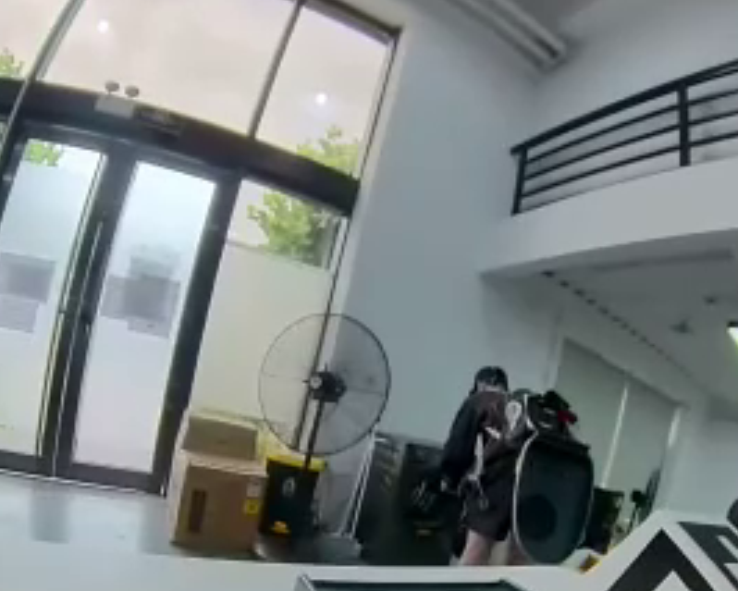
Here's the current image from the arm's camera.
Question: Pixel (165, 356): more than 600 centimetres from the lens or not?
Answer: No

